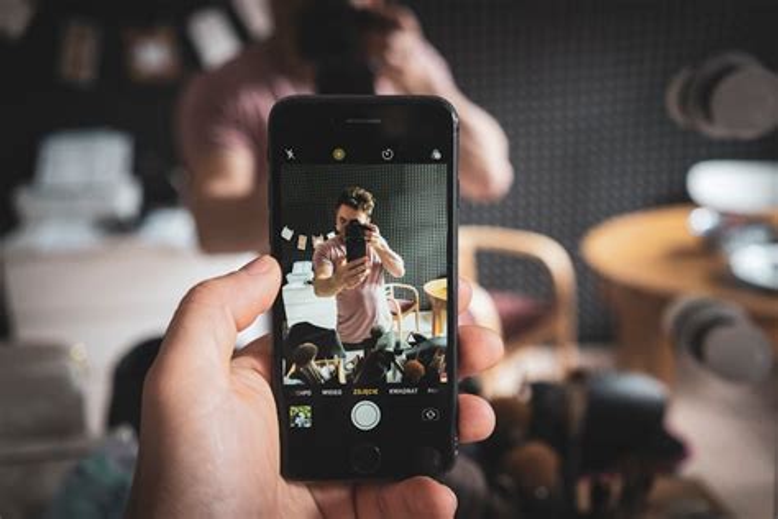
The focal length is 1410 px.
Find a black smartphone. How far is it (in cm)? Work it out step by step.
Location: (366, 303)
Edge pixels: (360, 96), (366, 477)
Apparent size = √((366 - 360)² + (477 - 96)²) = 381 px
Physical size ≈ 13.7 cm
Distance = focal length × physical size / apparent size = 1410 × 13.7 / 381 = 50.7 cm
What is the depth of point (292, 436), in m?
0.528
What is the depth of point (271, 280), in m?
0.502
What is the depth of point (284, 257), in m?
0.505
